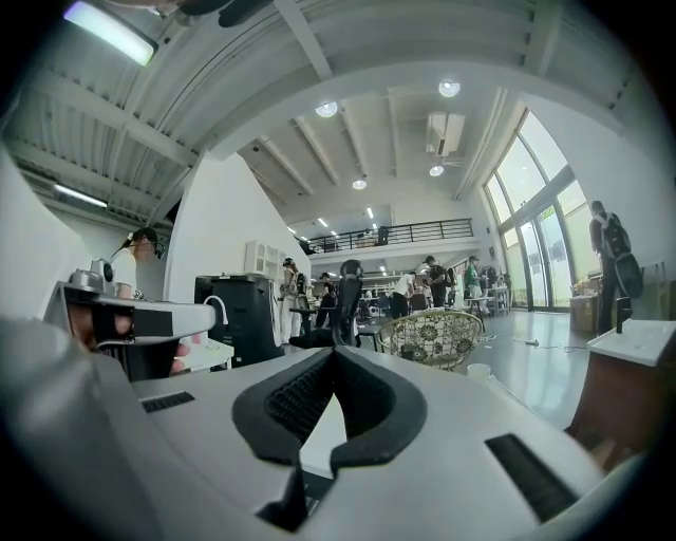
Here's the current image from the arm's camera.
Prompt: How far does the camera sit from the spot at (x=282, y=157)? I need it in cm.
Response: 497

Prompt: Can you tell me which is farther away, the spot at (x=420, y=134) or the spot at (x=225, y=306)?
Response: spot at (x=420, y=134)

Prompt: Need to know the nearer one: the spot at (x=280, y=347) or the spot at (x=414, y=128).
Response: spot at (x=280, y=347)

Prompt: How far away from the viewer does the spot at (x=220, y=278) sit? I need it in cm.
Response: 131

Prompt: If I drew a straight line from the spot at (x=280, y=347) to the spot at (x=282, y=157), how long would it be? I need it in cm.
Response: 606

Prompt: What's the depth of the spot at (x=348, y=206) in this frame? I need it in cm.
Response: 636

Prompt: Distance, the spot at (x=220, y=278) to the spot at (x=420, y=134)? I need it in cm.
Response: 618

Prompt: Estimate, in the real 3D scene, the distance from the spot at (x=414, y=128) to the spot at (x=348, y=206). I need it in cm.
Response: 372

